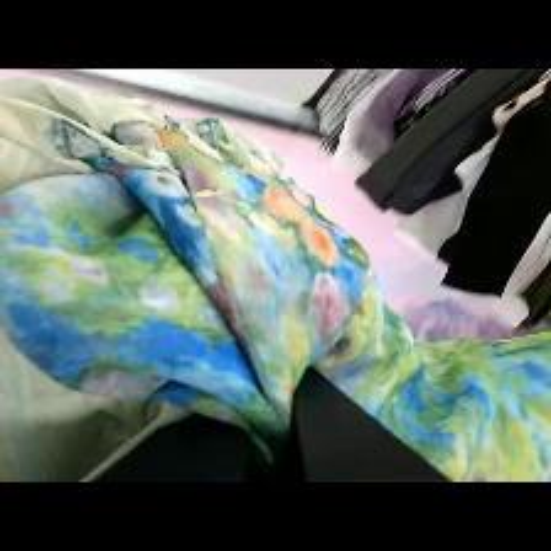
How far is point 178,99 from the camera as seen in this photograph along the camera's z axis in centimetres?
103.1

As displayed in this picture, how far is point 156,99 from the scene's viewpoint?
1.00m

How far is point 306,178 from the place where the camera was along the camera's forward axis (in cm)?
109.4

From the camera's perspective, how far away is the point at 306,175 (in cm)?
109.8
